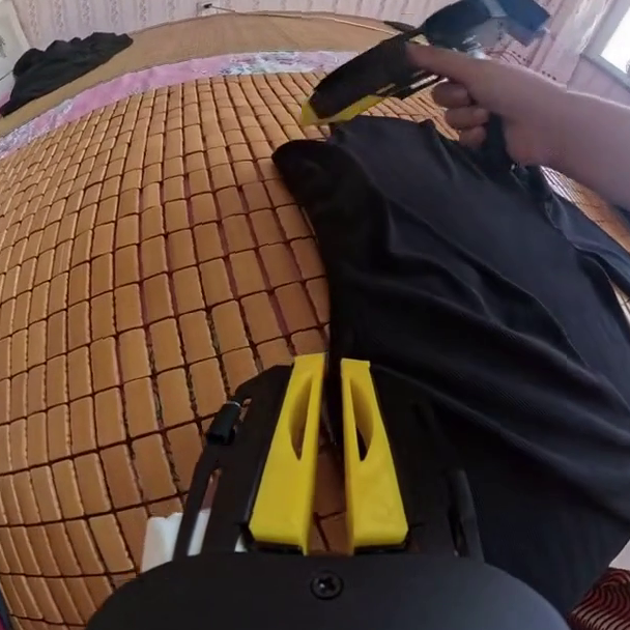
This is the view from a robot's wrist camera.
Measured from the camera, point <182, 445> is 17 cm away.
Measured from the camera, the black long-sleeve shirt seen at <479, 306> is 23 cm away.
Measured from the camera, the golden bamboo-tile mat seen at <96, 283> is 23 cm away.
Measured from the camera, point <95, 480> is 15 cm away.
